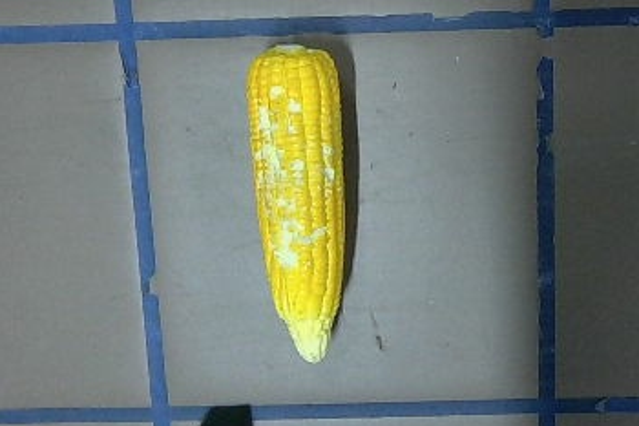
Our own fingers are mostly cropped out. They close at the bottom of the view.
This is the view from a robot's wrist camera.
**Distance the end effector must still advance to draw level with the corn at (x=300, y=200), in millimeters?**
285 mm

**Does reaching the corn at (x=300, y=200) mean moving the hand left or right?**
left

